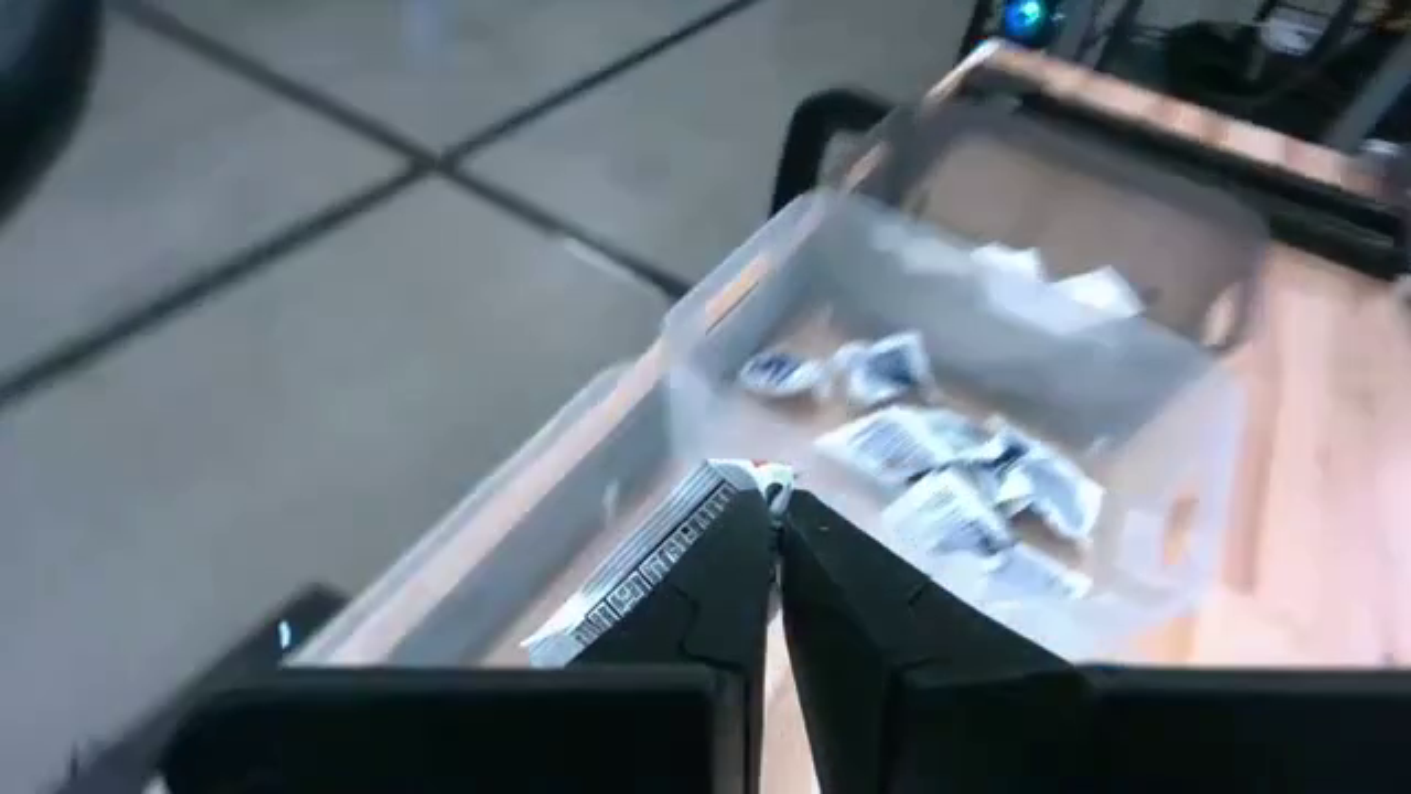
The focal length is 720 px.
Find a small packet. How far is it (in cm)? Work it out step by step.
Pixel: (942, 519)
Opposite edges: (910, 487), (976, 553)
Size in pixels = √((976 - 910)² + (553 - 487)²) = 93 px
Physical size ≈ 3.8 cm
Distance = focal length × physical size / size in pixels = 720 × 3.8 / 93 = 29.4 cm
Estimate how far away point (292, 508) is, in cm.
119.8
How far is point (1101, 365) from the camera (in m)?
0.312
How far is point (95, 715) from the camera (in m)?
0.973
